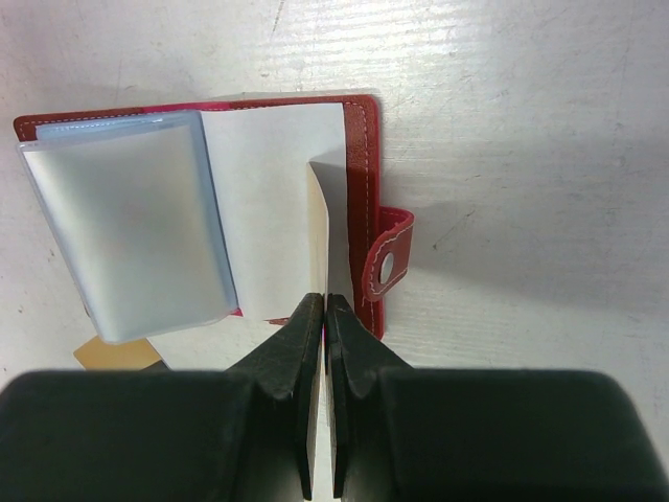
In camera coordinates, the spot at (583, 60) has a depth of 116 millimetres.
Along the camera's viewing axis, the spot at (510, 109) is 128 millimetres out.
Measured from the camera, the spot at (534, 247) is 143 millimetres away.
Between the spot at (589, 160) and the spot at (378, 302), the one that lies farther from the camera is the spot at (378, 302).
